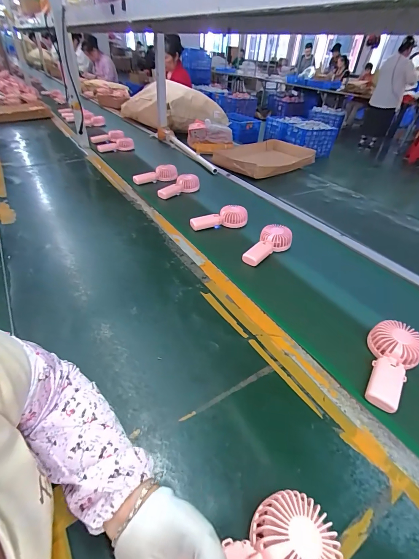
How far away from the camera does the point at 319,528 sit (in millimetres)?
288

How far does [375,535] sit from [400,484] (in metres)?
0.07

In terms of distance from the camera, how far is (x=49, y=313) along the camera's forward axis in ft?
1.80

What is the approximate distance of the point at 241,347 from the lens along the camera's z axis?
510 millimetres

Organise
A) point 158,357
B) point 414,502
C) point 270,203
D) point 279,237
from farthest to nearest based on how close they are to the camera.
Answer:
point 270,203 → point 279,237 → point 158,357 → point 414,502

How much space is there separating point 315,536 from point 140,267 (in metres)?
0.56

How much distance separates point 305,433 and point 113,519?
268 mm

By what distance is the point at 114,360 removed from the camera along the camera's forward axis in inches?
18.51

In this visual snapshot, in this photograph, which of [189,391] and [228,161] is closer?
[189,391]

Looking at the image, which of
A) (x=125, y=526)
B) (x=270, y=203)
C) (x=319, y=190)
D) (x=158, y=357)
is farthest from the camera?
(x=319, y=190)

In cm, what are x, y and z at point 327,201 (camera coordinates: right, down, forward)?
(46.0, -30.5, 108.2)

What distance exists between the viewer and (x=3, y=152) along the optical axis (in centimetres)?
131.2

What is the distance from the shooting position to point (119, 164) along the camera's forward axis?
1.24 m

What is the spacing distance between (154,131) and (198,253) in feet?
4.03

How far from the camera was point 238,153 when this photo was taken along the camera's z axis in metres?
1.39

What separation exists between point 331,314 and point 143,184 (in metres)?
0.84

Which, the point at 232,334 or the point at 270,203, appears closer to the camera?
the point at 232,334

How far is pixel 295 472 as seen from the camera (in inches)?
14.33

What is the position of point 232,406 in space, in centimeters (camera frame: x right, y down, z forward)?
(3.5, 19.5, 42.6)

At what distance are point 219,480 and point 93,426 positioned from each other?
0.17 m

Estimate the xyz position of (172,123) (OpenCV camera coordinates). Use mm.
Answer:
(-205, -864, 1538)

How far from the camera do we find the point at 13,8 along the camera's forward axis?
5.720 ft

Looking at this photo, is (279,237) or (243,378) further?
(279,237)
